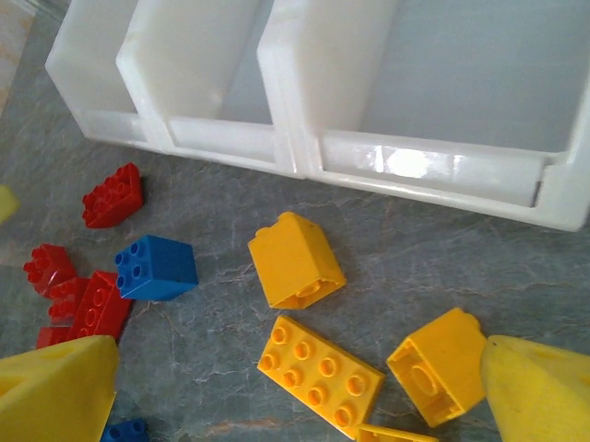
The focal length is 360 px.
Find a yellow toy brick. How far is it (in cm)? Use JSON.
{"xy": [296, 264], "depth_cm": 17.6}
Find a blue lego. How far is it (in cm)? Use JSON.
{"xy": [157, 269], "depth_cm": 22.8}
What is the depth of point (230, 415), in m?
0.21
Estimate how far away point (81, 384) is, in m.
0.08
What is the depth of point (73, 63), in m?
0.29
